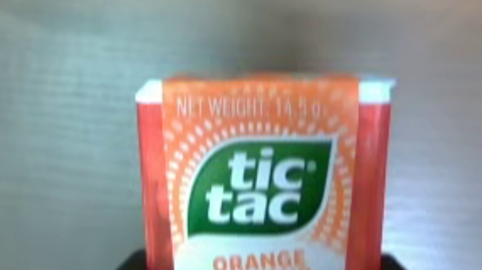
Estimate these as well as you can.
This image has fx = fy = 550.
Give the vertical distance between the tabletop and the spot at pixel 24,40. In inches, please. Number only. 0.0
